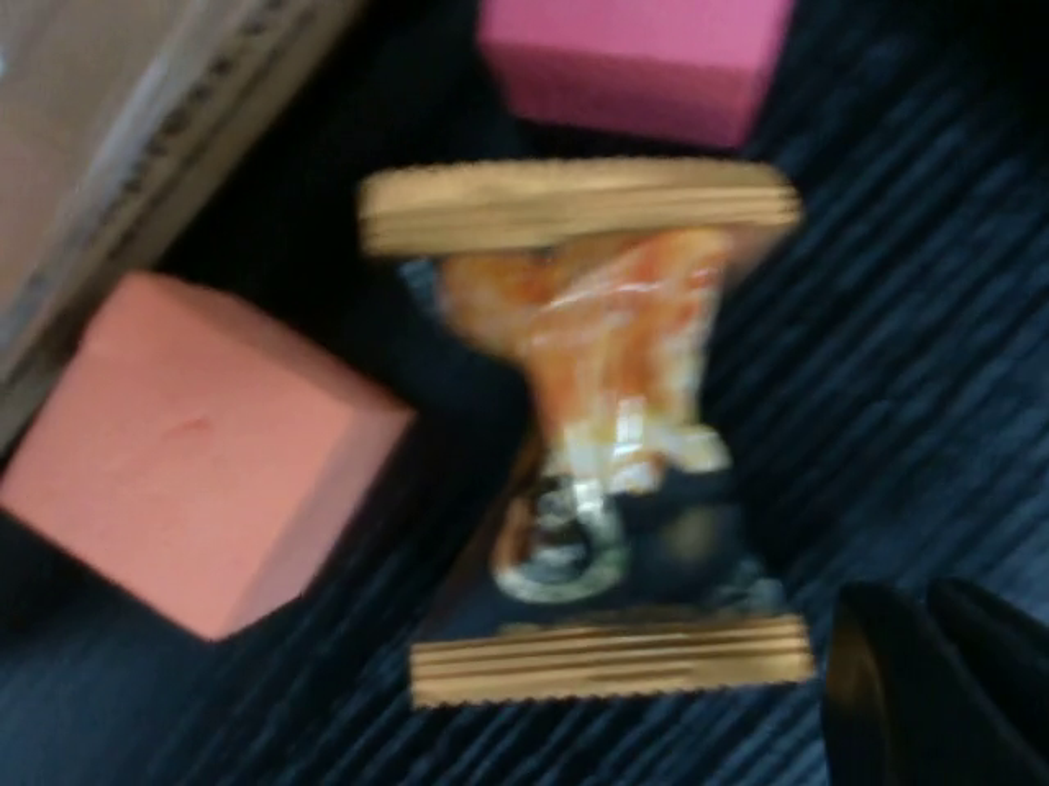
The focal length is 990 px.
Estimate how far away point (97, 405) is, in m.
0.127
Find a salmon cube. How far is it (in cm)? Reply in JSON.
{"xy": [199, 451], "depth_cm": 12.6}
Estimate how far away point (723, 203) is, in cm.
12.3
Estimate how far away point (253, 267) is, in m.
0.169
